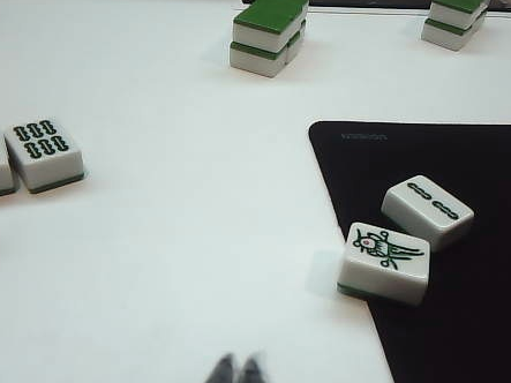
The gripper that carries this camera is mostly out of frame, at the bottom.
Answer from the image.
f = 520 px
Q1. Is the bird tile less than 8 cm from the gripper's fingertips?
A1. No

